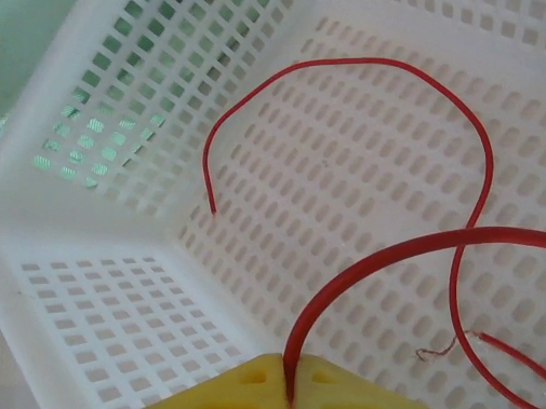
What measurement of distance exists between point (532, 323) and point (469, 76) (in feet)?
0.393

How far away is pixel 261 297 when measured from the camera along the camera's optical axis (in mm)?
235

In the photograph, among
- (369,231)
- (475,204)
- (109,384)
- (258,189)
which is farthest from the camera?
(258,189)

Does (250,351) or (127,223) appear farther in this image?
(127,223)

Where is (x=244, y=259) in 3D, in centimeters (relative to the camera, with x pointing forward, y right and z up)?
(24.7, -1.6, -3.2)

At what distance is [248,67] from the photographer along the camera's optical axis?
0.880 ft

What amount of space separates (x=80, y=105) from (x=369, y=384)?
208 mm

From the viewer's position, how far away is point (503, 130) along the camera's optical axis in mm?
195

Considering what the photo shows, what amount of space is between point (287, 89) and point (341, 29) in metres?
0.047

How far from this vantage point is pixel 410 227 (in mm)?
205

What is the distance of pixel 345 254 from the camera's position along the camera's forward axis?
0.714ft

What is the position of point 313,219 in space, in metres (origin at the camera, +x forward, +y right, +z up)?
(0.232, 0.022, -0.008)

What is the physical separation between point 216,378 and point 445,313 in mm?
141

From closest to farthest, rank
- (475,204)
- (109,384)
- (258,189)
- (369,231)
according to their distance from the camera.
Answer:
(109,384) < (475,204) < (369,231) < (258,189)

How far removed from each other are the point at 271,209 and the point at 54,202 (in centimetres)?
11.9

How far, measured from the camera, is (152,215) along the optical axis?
27.7 centimetres

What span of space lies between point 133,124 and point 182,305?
0.106 m

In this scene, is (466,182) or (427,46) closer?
(466,182)

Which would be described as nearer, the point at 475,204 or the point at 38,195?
the point at 475,204

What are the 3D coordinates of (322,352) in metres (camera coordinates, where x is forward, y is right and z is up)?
(0.210, 0.025, -0.075)

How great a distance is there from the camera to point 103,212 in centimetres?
25.5

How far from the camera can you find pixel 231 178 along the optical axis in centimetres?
26.7

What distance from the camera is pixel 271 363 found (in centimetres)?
8.4
